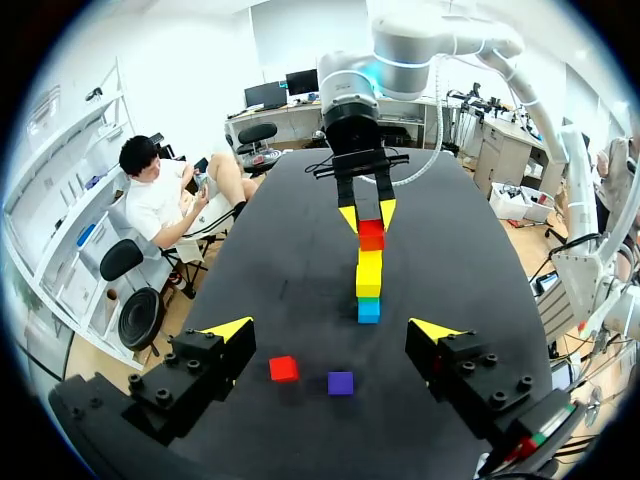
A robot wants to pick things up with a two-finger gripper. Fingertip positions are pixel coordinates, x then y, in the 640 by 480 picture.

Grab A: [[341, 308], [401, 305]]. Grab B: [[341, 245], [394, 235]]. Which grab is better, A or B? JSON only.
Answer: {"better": "B", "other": "slips"}

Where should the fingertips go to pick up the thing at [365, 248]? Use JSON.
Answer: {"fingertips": [[335, 243], [400, 239]]}

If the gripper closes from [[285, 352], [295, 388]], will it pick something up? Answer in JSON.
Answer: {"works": true}

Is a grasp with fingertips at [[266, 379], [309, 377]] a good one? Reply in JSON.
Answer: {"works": true}

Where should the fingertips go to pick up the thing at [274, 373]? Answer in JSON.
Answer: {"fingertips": [[268, 373], [305, 368]]}

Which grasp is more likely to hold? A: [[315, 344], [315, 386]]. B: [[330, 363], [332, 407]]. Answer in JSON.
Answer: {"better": "B", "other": "misses"}

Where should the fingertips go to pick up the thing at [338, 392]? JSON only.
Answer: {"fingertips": [[322, 385], [360, 384]]}

